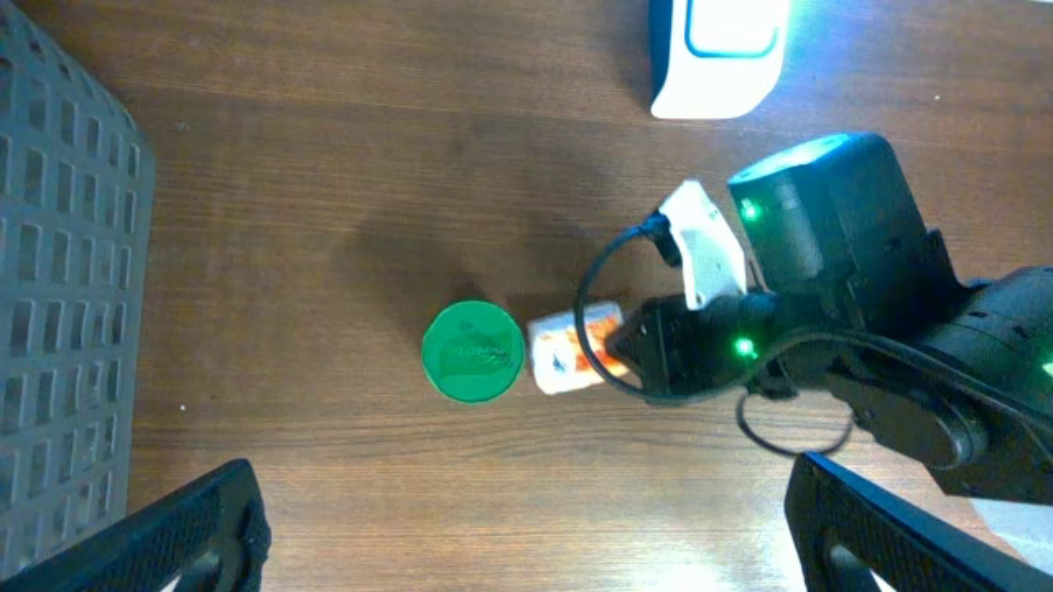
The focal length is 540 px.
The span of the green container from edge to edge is 0.06 m.
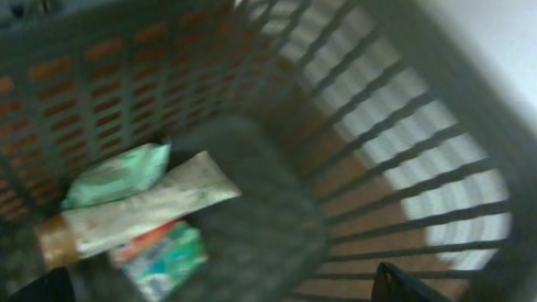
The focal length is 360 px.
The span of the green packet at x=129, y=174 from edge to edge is 0.04 m.
